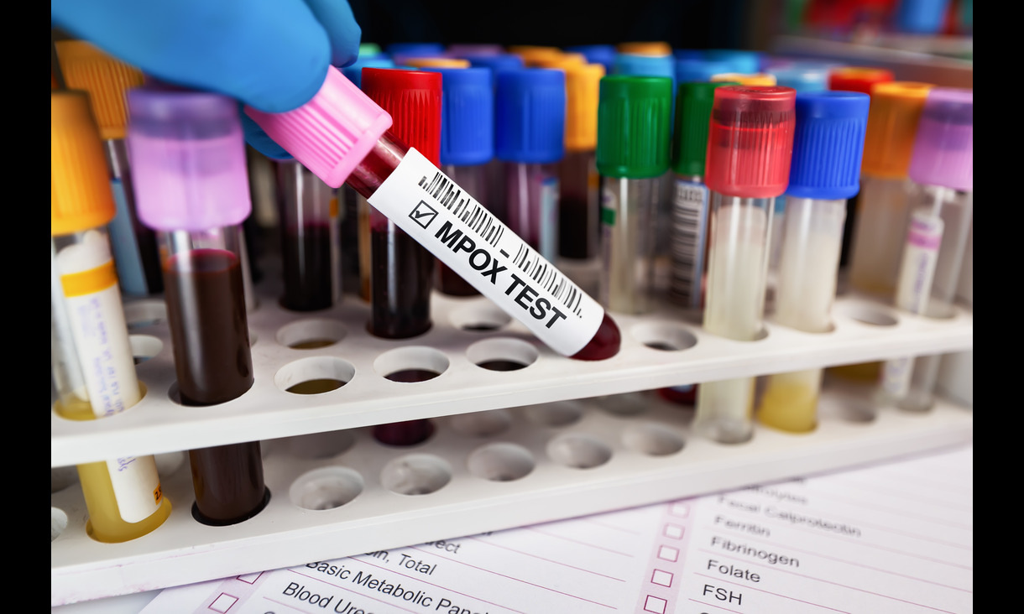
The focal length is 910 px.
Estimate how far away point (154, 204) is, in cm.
14.4
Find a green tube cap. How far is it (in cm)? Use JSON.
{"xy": [634, 126], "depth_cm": 18.8}
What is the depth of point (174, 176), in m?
0.143
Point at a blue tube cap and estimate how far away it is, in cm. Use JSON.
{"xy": [828, 144], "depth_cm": 18.2}
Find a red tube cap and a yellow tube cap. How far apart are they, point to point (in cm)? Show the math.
Red tube cap: pixel (750, 140), depth ≈ 17.6 cm
Yellow tube cap: pixel (77, 167), depth ≈ 14.5 cm
Difference across the image ≈ 11.6 cm
Depth difference = 17.6 − 14.5 = 3.1 cm
Distance = √(difference across the image² + depth difference²) = √(11.6² + 3.1²) = 12.0 cm
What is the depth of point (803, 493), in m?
0.200
